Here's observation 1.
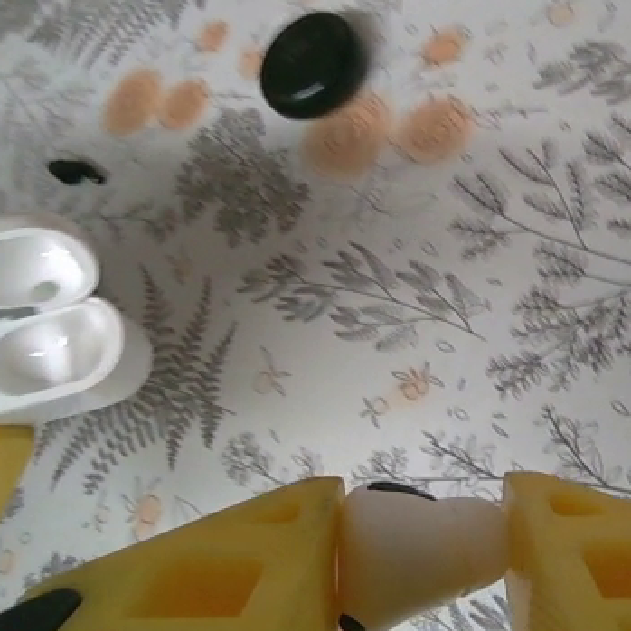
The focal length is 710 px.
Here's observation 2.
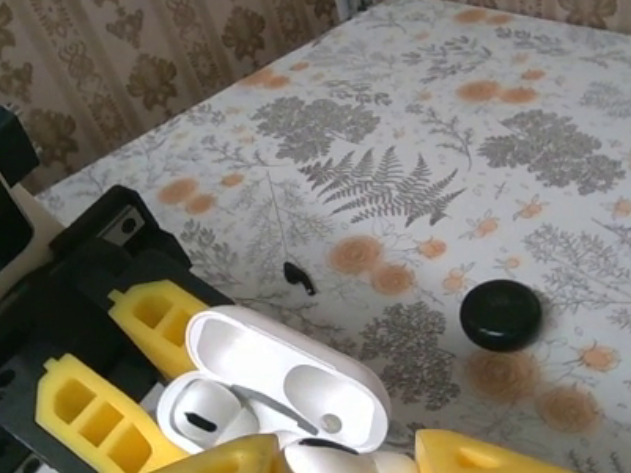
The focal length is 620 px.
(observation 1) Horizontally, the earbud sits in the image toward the right.
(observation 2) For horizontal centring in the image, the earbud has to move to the right.
